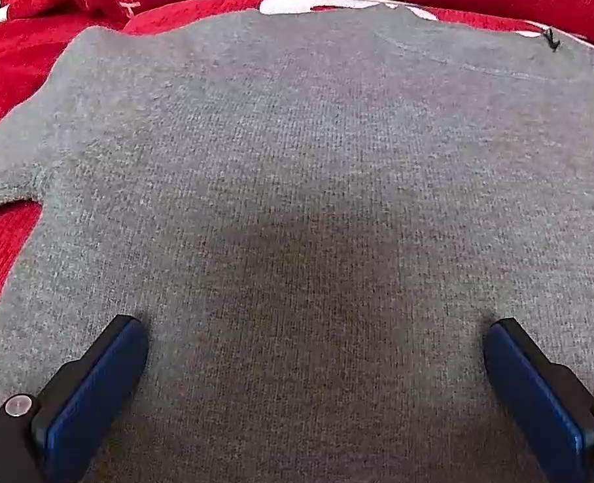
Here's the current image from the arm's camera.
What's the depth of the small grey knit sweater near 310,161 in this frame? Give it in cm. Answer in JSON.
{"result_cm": 14.9}
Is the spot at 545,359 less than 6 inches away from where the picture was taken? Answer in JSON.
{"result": true}
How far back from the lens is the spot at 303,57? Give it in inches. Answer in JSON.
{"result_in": 7.9}
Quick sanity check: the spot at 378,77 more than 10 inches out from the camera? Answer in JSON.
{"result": false}
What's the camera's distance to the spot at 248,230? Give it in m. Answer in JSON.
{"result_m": 0.131}
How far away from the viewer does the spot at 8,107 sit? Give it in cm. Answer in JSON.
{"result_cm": 25.7}
